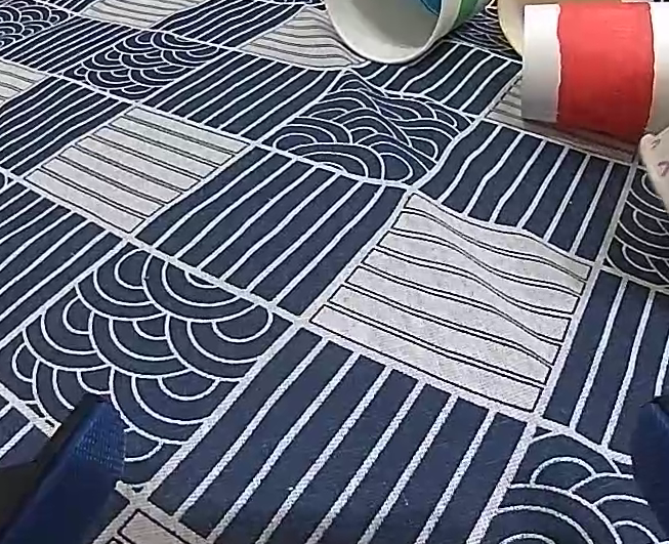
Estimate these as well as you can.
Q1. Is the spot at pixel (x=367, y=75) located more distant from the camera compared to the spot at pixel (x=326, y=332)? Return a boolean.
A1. True

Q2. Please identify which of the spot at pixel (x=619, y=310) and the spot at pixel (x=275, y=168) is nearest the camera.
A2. The spot at pixel (x=619, y=310)

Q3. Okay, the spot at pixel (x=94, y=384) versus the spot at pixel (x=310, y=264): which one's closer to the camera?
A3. The spot at pixel (x=94, y=384)

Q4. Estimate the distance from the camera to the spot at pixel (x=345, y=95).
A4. ~11.4 in

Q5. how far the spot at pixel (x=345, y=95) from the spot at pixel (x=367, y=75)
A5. ~1.2 in

